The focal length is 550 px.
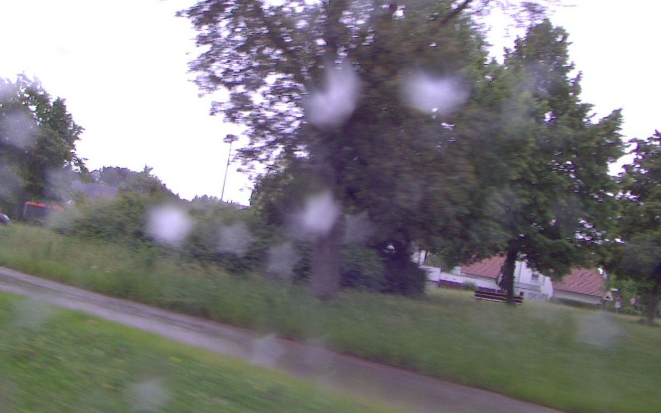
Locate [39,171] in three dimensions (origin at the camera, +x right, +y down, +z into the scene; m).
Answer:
(-20.17, -2.35, 37.14)

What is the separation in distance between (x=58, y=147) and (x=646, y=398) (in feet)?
110

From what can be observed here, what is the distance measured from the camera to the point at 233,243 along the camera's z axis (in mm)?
12631

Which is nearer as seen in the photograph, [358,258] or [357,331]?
[357,331]

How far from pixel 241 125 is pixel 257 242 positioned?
403 cm

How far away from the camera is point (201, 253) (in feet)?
40.2

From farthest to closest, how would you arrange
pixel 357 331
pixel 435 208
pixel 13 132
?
pixel 13 132 → pixel 435 208 → pixel 357 331

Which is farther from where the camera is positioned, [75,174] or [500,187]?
[75,174]

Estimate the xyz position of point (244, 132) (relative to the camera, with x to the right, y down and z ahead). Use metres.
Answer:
(-1.53, -1.25, 9.66)

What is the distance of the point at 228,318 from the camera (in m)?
8.05

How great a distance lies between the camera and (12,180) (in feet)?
104

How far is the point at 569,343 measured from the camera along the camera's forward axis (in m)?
9.47

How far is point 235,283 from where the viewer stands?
11.4 m

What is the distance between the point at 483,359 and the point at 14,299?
572 cm

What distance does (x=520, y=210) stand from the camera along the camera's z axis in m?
19.6

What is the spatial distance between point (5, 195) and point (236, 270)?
82.7ft

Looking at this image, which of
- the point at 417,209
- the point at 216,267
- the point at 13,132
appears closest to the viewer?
the point at 417,209

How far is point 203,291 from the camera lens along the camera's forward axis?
28.7 feet

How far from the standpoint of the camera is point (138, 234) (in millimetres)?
12948

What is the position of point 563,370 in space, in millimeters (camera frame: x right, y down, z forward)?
(2760, 1894, 6640)

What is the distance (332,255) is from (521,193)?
12073 mm

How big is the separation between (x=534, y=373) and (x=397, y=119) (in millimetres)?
3911

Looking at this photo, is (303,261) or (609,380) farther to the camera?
(303,261)
